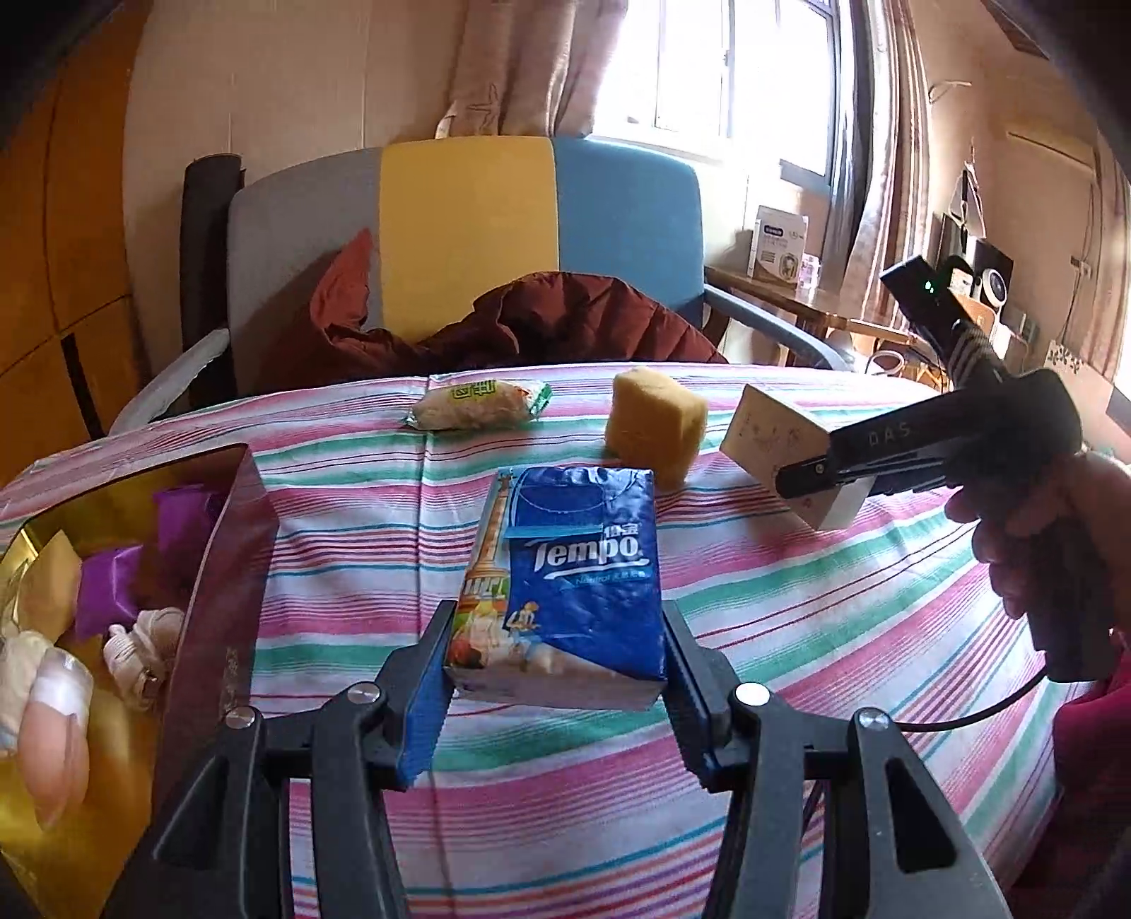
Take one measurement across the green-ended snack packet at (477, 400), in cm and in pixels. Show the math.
True size: about 3.5 cm
Endpoints: (476, 381), (480, 429)
Apparent size = sqrt((480 - 476)^2 + (429 - 381)^2) = 48 px
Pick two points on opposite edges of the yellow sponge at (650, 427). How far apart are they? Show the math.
True size: about 6.3 cm
Endpoints: (611, 409), (699, 450)
Apparent size = sqrt((699 - 611)^2 + (450 - 409)^2) = 97 px
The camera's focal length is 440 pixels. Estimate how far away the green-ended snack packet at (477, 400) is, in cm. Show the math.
Distance = focal length * true size / apparent size = 440 * 3.5 / 48 = 32.1 cm
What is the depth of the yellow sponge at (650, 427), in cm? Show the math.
Distance = focal length * true size / apparent size = 440 * 6.3 / 97 = 28.6 cm
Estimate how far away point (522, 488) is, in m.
0.127
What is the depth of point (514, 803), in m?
0.118
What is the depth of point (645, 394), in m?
0.261
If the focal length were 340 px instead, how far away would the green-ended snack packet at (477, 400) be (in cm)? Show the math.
Distance = focal length * true size / apparent size = 340 * 3.5 / 48 = 24.8 cm
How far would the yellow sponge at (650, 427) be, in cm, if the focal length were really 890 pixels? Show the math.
Distance = focal length * true size / apparent size = 890 * 6.3 / 97 = 57.8 cm
